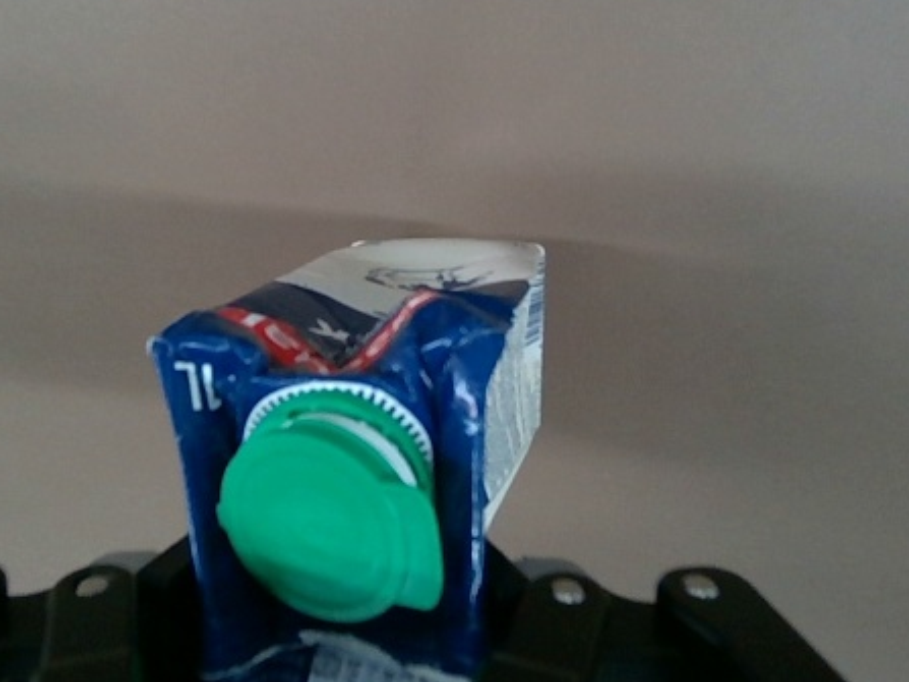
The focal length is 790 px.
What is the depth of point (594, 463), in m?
0.370
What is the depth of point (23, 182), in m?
0.347
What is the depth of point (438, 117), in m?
0.331
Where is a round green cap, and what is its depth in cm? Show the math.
Position in the image: (324, 505)
Opposite edges: (312, 385), (339, 621)
Size in pixels = √((339 - 312)² + (621 - 385)²) = 238 px
Physical size ≈ 3.3 cm
Distance = focal length · physical size / size in pixels = 790 · 3.3 / 238 = 11.0 cm
